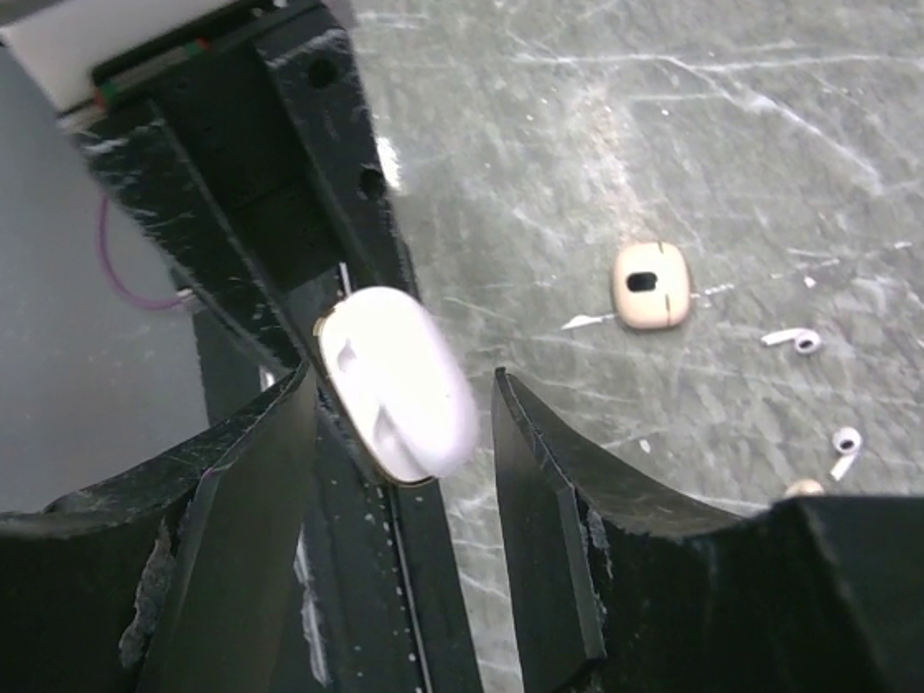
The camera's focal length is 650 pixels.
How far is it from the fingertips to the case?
0.022 meters
